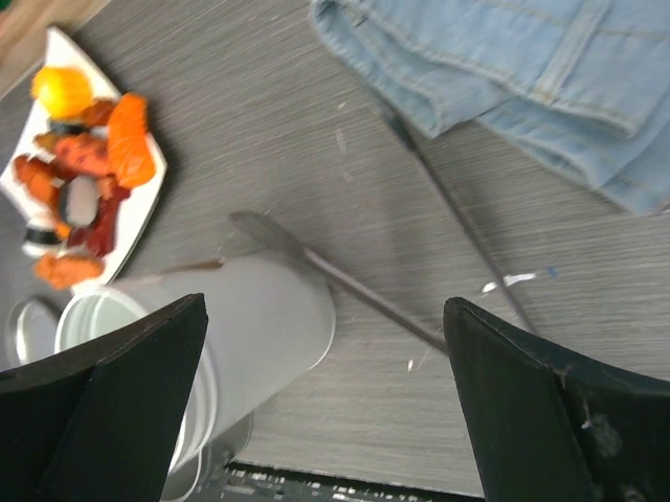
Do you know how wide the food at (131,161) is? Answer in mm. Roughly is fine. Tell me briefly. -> Something like 32 millimeters.
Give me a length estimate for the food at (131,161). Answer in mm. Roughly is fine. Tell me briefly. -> 79 millimeters, roughly.
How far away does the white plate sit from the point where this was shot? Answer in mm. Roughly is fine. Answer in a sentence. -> That's 399 millimeters.
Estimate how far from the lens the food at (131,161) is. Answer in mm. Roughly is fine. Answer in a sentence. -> The food at (131,161) sits about 360 millimeters away.
